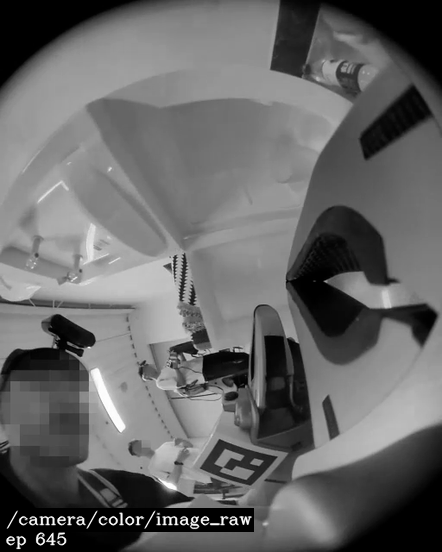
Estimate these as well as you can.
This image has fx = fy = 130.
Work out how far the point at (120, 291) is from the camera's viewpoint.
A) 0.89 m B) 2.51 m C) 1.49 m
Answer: C)
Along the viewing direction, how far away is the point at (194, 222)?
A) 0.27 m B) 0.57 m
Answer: A)
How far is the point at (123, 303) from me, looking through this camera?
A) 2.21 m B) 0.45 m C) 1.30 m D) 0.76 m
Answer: A)
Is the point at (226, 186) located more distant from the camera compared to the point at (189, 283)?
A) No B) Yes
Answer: A)
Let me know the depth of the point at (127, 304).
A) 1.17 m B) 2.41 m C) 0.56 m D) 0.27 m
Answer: B)
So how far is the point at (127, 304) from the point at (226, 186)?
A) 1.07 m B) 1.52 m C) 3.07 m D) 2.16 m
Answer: C)
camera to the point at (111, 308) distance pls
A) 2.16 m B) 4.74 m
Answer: A)
